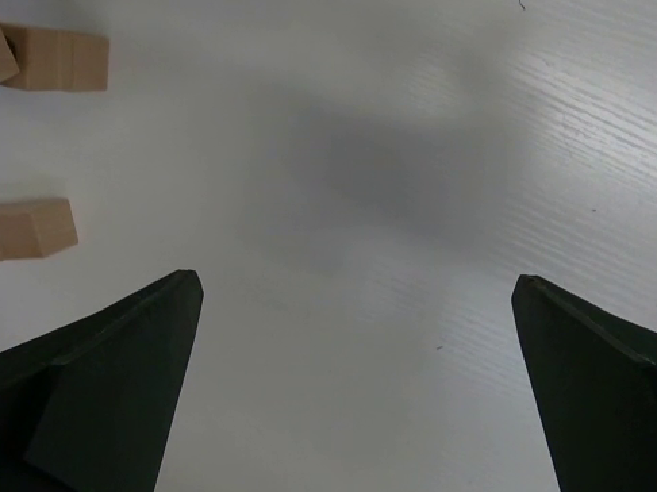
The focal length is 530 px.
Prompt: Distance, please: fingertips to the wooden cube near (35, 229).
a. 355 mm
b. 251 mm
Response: b

